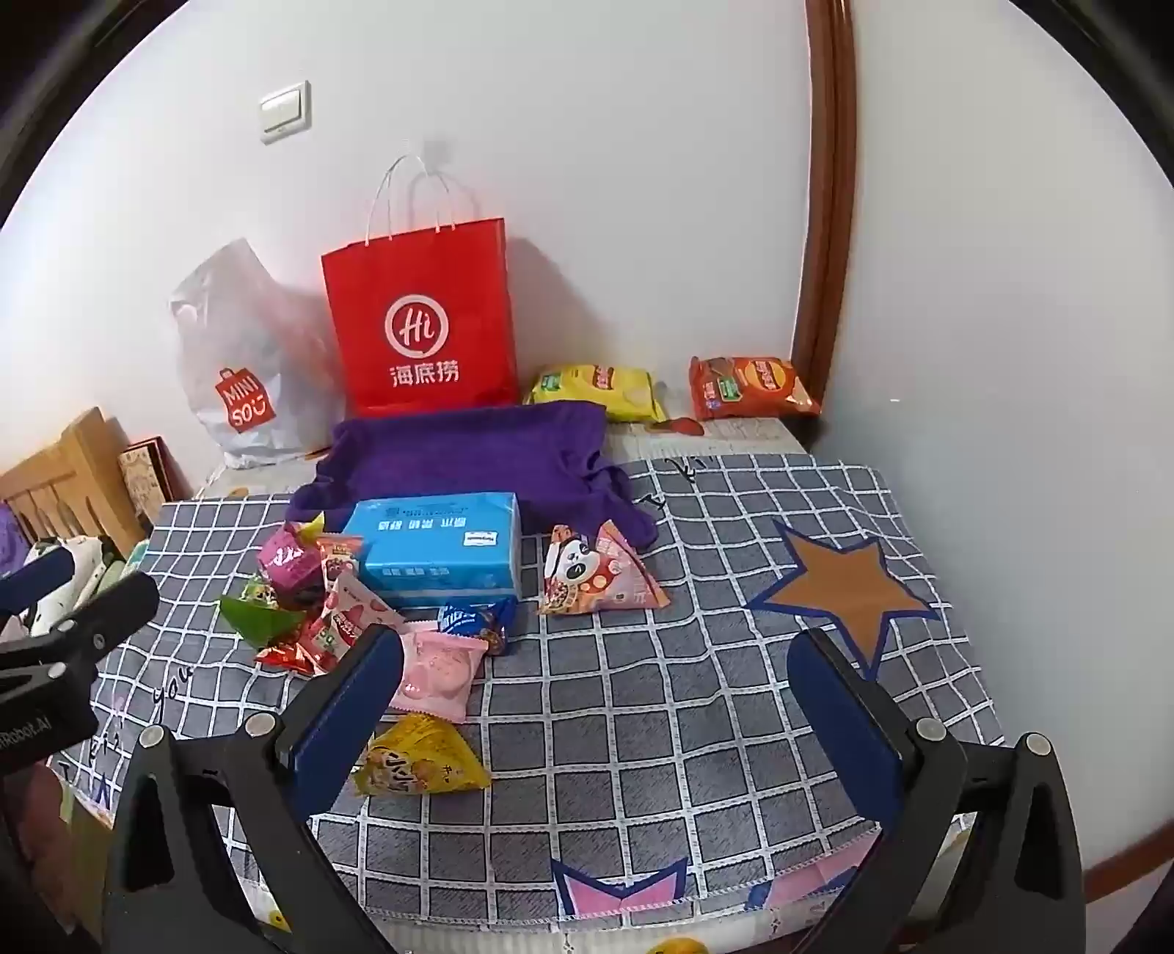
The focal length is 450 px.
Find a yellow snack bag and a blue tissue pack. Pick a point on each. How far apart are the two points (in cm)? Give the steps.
Yellow snack bag: pixel (621, 389), depth ≈ 61.4 cm
Blue tissue pack: pixel (430, 551), depth ≈ 33.5 cm
Offset across the image ≈ 25.4 cm
Depth offset = 61.4 - 33.5 = 27.9 cm
Total distance = √(offset across the image² + depth offset²) = √(25.4² + 27.9²) = 37.7 cm
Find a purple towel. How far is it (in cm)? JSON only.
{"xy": [540, 452], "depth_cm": 54.1}
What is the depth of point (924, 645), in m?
0.305
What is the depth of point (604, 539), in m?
0.364
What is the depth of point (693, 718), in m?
0.277
